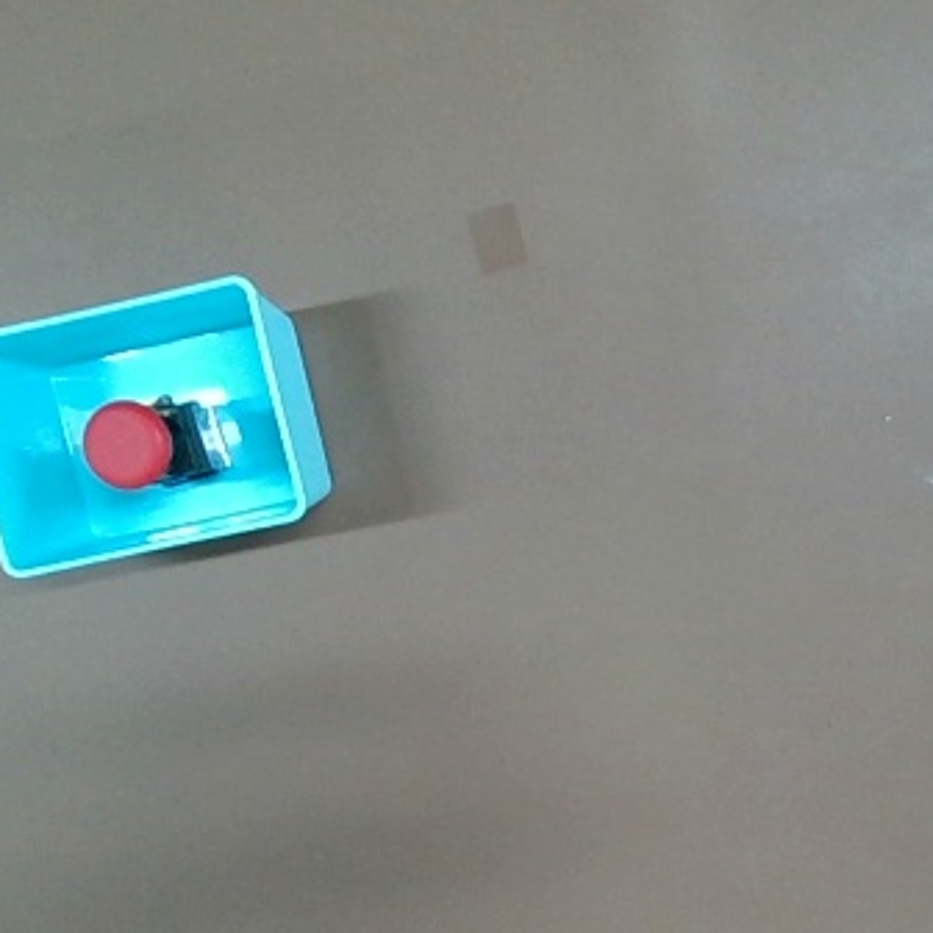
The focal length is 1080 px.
**What's the distance from my viewpoint to the cyan-blue square plastic bin in centimetres? Format: JSON**
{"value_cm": 53.3}

**Tell me the width of the red button in the real world. Measure in centimetres. Format: JSON**
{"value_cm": 3.7}

**Q: distance between the red button @ <123, 434> and the cyan-blue square plastic bin @ <217, 345> in centimetres? Format: JSON**
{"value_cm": 8.8}

**distance from camera to the red button in centimetres? Format: JSON**
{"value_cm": 46.6}

